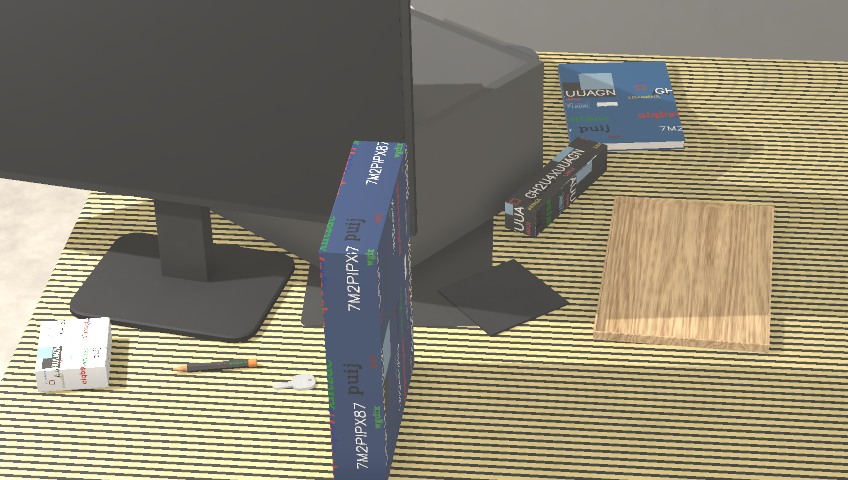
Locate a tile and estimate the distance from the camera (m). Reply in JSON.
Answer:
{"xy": [502, 297], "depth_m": 2.212}

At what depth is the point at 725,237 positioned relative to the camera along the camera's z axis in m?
2.302

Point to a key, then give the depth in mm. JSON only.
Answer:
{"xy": [298, 383], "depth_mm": 2090}

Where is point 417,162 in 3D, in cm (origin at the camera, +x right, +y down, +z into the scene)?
(-0.7, -8.6, 220.6)

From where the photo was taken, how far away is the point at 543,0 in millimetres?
2716

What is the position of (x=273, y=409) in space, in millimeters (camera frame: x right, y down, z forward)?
(-155, 175, 2060)

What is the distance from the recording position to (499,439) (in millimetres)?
2010

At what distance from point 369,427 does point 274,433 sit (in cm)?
14.8

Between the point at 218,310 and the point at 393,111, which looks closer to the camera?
the point at 393,111

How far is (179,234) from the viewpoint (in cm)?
221.1

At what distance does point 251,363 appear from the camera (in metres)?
2.115

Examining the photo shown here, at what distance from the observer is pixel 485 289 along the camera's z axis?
7.303 feet

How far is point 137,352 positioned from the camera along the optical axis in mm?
2148

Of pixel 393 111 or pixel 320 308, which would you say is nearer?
pixel 393 111

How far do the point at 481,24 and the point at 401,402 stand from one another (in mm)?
858

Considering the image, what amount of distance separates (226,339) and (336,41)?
1.190 ft

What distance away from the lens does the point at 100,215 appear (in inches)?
93.65

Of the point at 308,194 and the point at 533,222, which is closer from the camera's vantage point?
the point at 308,194

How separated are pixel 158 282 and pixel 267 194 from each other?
0.636 ft
